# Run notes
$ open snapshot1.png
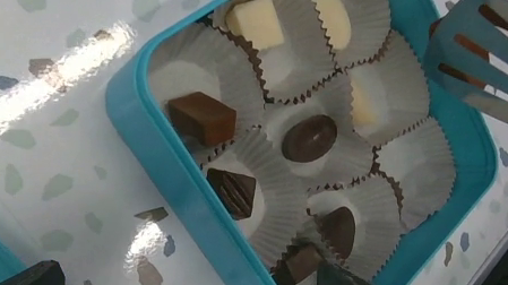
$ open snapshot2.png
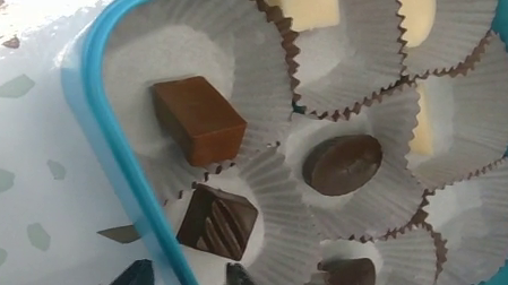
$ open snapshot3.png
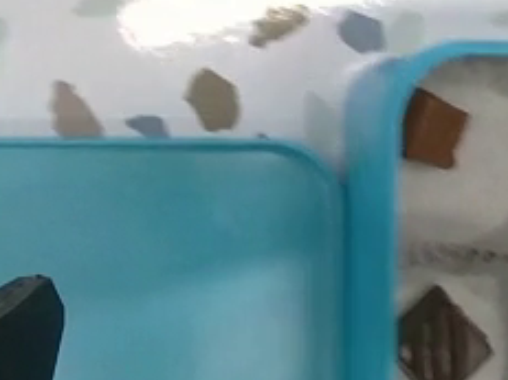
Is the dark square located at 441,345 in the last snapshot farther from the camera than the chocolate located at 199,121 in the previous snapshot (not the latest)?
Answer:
yes
